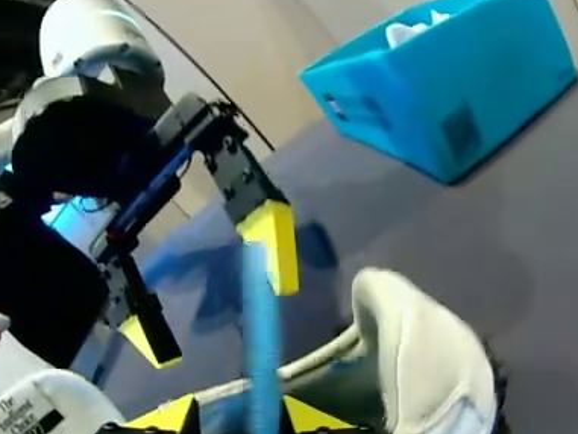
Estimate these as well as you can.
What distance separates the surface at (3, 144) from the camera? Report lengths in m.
0.413 m
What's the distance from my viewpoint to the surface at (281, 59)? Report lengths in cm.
155.7 cm
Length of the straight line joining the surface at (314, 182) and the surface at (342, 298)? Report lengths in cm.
26.4 cm
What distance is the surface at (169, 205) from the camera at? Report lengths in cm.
191.6 cm
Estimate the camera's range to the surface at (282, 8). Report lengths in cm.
151.8 cm
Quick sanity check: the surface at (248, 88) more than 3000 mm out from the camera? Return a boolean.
false
